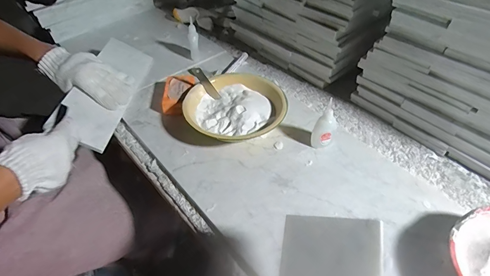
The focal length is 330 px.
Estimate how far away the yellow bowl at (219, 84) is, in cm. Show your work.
Endpoints: (185, 120), (284, 93)
Physical size ≈ 19.5 cm
Apparent size = √((284 - 185)² + (120 - 93)²) = 103 px
Distance from the camera = focal length × physical size / apparent size = 330 × 19.5 / 103 = 62.5 cm
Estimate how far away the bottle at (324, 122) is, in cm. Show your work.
Endpoints: (332, 97), (312, 147)
Physical size ≈ 9.2 cm
Apparent size = √((332 - 312)² + (147 - 97)²) = 54 px
Distance from the camera = focal length × physical size / apparent size = 330 × 9.2 / 54 = 56.2 cm
